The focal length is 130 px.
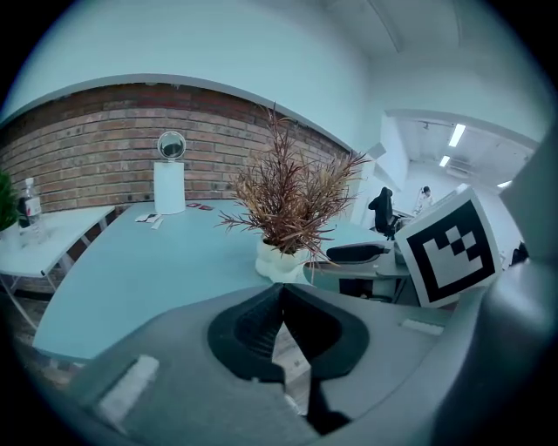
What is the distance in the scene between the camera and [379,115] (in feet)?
3.821

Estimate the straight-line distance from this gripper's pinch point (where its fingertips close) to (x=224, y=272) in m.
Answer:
0.191

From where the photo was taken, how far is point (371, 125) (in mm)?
1264

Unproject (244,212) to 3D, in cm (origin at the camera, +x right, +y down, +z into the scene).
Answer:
(-16.8, -3.9, 61.2)

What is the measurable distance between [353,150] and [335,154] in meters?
0.255

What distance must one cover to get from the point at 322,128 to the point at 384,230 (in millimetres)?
2156

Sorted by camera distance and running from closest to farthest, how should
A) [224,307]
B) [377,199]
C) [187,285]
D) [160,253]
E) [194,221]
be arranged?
[224,307] < [187,285] < [160,253] < [194,221] < [377,199]

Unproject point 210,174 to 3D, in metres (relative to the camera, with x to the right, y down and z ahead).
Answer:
(-0.415, -0.279, 0.712)

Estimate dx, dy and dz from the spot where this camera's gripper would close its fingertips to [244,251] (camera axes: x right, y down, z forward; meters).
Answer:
(-0.099, 0.025, 0.220)

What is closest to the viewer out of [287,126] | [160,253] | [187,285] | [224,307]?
[224,307]

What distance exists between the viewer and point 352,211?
5.370 ft

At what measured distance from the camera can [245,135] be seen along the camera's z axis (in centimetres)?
74.4

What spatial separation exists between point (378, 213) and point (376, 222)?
0.558 feet

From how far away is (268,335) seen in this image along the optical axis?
3.07 inches

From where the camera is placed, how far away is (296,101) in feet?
2.340

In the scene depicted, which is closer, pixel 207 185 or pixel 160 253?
pixel 160 253

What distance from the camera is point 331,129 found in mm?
992

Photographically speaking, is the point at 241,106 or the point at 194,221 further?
the point at 241,106

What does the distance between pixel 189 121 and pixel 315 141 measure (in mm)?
1007

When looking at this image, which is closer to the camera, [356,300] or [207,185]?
[356,300]

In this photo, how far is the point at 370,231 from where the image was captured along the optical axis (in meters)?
0.642

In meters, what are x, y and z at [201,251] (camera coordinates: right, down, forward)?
(-0.193, 0.075, 0.294)

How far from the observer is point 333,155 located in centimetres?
129.5

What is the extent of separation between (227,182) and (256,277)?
27.95 inches

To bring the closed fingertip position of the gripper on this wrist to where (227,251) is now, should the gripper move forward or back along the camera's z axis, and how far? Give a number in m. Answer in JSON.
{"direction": "forward", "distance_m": 0.204}

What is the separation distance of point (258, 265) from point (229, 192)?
0.692 meters

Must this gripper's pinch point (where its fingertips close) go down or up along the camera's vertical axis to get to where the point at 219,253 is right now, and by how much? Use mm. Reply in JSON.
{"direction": "down", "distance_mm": 27}
